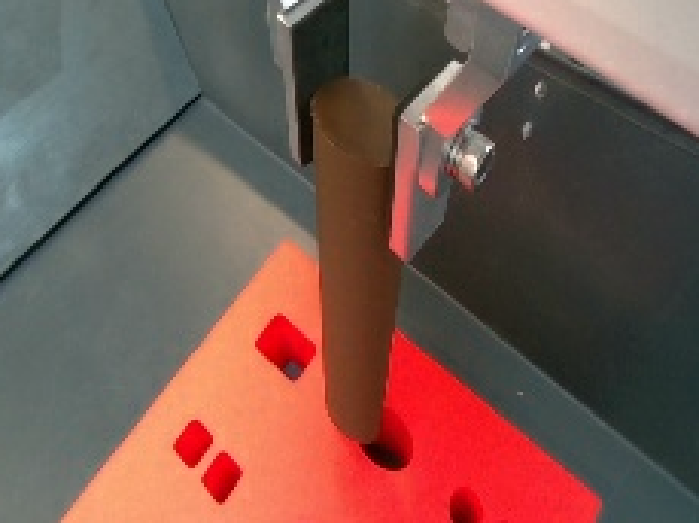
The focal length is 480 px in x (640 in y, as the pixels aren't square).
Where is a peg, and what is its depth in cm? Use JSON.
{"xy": [347, 287], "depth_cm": 17.2}
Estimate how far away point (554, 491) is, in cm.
25.2
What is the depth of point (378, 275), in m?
0.17
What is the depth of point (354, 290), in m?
0.17
